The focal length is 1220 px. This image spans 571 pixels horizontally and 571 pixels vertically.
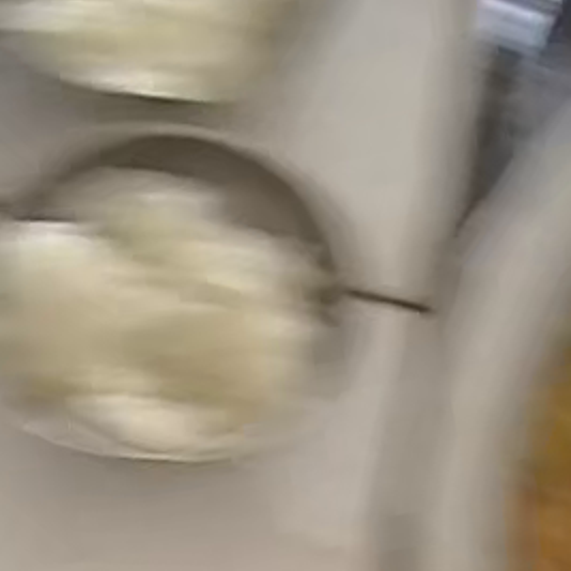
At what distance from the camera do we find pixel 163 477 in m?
0.466

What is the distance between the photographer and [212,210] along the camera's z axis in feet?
1.619

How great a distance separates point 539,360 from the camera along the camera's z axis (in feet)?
1.891

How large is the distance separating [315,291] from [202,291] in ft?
0.145

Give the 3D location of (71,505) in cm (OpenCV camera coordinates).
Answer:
(-8.1, 8.3, 45.6)

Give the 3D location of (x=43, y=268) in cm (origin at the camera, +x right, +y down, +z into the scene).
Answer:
(-9.2, -0.7, 46.2)

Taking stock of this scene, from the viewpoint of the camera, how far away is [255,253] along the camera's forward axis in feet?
1.584

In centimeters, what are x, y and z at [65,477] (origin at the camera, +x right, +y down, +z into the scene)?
(-8.3, 7.3, 45.8)

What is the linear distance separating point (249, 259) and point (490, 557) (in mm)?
158

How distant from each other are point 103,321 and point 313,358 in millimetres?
81

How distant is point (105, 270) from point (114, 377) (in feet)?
0.135

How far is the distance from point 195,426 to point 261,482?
0.036m

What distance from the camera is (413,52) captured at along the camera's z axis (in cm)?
61.8

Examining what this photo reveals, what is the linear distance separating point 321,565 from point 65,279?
0.145 meters

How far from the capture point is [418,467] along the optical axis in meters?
0.510

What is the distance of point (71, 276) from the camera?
0.463 m

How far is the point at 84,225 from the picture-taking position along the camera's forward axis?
19.02 inches

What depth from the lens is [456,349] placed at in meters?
0.541
